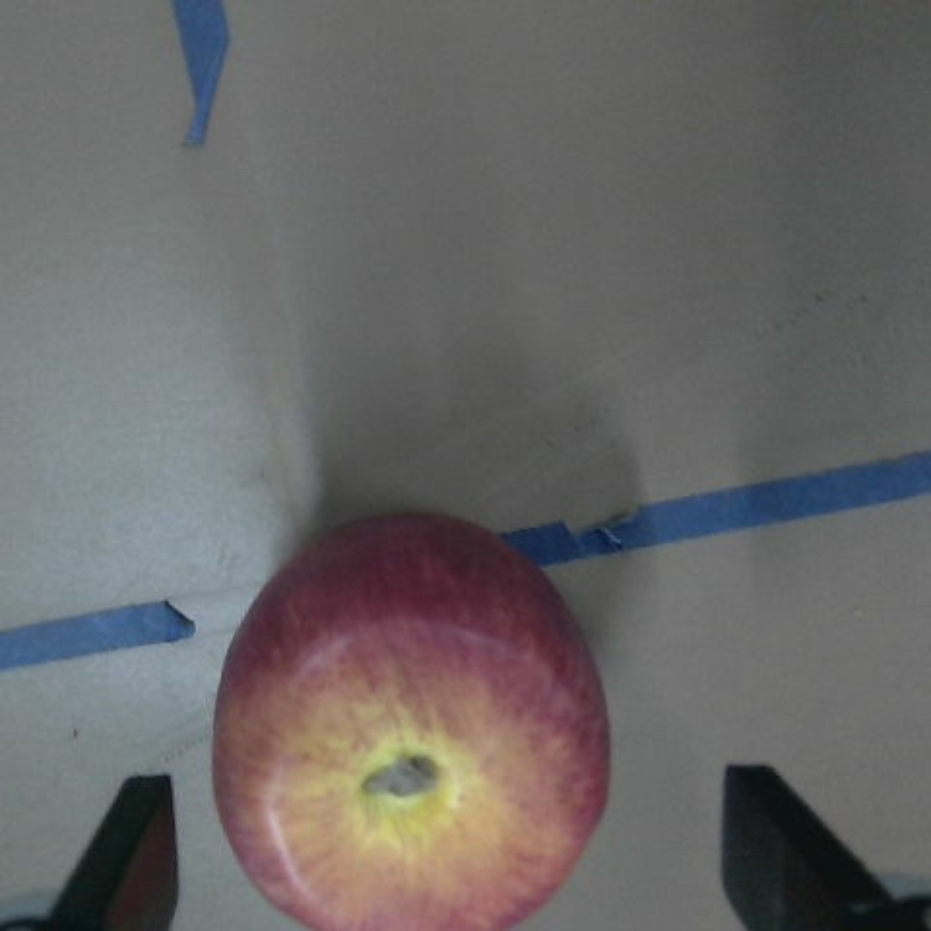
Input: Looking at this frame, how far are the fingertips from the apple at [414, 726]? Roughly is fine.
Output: My estimate: 1 inch.
